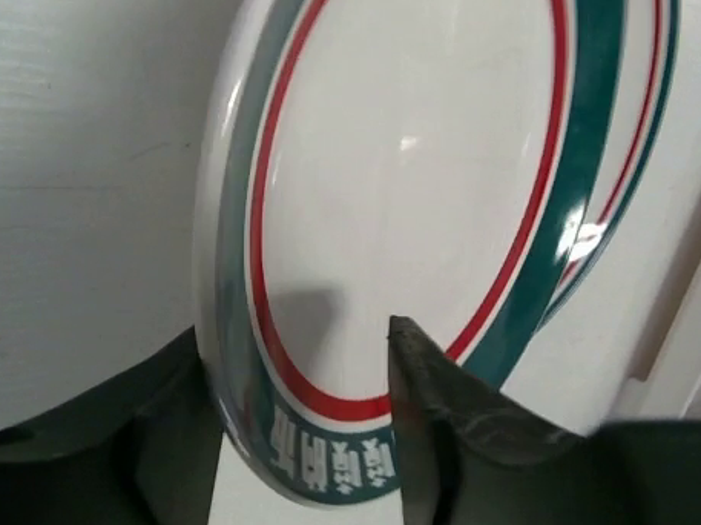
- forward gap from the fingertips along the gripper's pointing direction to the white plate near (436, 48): 8.0 centimeters
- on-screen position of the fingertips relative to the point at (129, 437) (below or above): above
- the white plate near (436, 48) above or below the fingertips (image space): above
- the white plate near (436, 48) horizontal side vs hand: right
